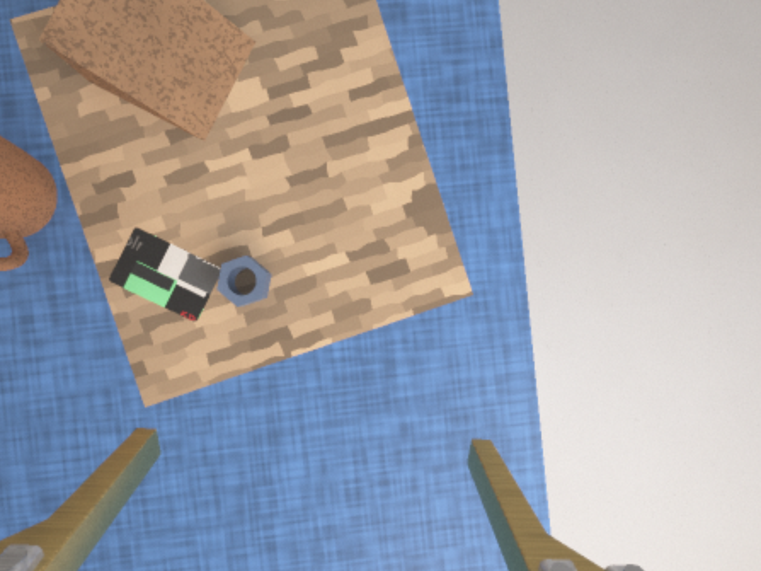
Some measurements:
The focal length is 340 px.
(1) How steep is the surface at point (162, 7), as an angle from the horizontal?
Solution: ~24°
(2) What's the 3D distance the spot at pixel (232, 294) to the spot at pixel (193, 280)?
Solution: ~4.7 cm
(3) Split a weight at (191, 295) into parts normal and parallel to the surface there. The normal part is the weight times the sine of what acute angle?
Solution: ~90°
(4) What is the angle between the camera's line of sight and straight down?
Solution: ~6°
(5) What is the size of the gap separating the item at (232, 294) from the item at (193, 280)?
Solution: ~0.6 cm
